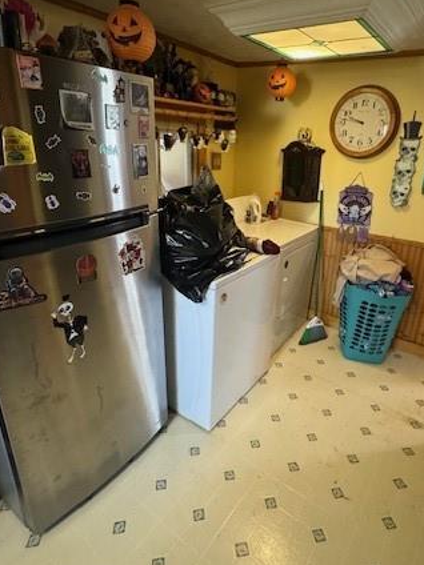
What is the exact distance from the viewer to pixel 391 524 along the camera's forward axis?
1467mm

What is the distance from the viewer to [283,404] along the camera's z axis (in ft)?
6.93

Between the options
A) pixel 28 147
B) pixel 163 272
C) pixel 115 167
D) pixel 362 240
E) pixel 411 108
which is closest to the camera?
pixel 28 147

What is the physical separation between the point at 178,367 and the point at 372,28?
197 centimetres

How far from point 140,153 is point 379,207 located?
1.87 meters

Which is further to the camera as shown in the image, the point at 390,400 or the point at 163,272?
the point at 390,400

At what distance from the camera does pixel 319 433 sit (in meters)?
1.91

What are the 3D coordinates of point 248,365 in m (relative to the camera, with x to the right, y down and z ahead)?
(0.23, 0.50, 2.11)

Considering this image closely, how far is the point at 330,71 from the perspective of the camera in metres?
2.30

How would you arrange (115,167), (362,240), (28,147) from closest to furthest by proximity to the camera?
1. (28,147)
2. (115,167)
3. (362,240)

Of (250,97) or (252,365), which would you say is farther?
(250,97)

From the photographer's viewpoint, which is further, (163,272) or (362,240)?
(362,240)

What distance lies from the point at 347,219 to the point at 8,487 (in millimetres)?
2508

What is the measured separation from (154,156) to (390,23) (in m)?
1.30

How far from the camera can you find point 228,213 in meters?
1.81

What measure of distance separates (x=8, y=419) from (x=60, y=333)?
32 cm

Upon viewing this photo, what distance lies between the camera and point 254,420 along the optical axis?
2.00 m

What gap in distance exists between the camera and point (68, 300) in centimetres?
126

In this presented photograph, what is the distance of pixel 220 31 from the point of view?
1934 mm

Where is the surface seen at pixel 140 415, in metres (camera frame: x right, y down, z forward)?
(-0.33, 0.64, 1.75)

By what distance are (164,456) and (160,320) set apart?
2.33 feet

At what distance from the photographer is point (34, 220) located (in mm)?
1103

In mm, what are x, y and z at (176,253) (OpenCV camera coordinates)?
(-153, -138, 1580)
